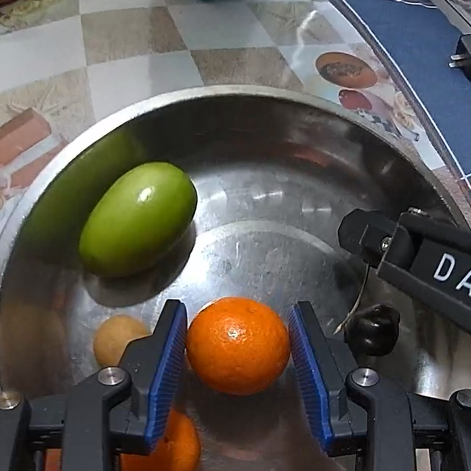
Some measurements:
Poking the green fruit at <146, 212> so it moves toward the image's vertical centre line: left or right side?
left
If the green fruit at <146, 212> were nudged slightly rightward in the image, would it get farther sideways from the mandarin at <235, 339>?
no
